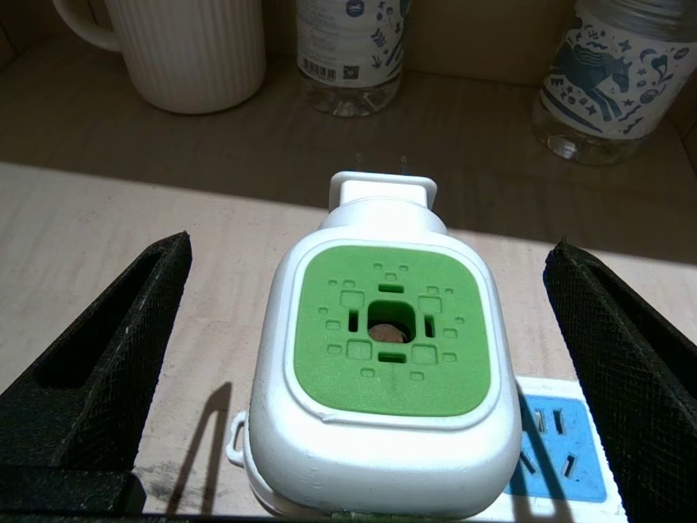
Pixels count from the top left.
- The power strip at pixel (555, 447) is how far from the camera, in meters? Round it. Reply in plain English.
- In this image, the depth of the power strip at pixel (555, 447) is roughly 0.16 m.
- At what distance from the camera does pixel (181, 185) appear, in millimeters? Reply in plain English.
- Pixel (181, 185) appears at a camera distance of 272 mm.
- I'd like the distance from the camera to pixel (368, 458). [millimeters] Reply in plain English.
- Pixel (368, 458) lies at roughly 77 mm from the camera.
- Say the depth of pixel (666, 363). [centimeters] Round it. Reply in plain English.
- The z-distance from the camera to pixel (666, 363) is 9 cm.
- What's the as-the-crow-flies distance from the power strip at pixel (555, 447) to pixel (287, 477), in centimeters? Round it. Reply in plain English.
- The direct distance between the power strip at pixel (555, 447) and pixel (287, 477) works out to 12 cm.
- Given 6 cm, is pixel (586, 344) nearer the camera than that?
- no
